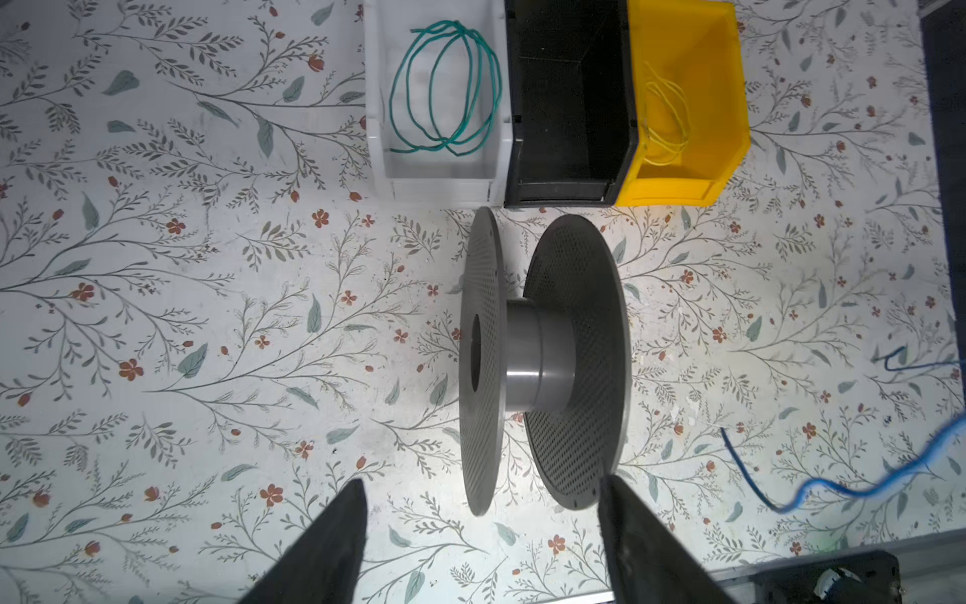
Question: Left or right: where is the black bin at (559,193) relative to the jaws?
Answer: right

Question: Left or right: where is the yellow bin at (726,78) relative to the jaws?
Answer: right

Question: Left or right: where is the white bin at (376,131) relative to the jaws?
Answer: left

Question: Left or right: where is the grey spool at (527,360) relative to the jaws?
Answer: right

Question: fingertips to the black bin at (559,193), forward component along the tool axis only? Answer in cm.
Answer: 29.0 centimetres

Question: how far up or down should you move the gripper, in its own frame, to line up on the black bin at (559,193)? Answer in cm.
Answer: 2.7 centimetres up

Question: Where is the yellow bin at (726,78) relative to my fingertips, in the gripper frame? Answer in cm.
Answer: 25.5 centimetres right, 12.4 centimetres up, 34.3 centimetres forward

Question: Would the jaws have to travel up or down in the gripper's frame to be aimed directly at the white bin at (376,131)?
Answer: up

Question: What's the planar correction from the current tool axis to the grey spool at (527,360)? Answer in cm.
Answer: 3.1 centimetres right, 4.1 centimetres down

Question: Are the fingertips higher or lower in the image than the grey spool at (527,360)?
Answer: lower

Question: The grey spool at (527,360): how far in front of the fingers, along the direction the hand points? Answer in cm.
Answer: 11.7 centimetres

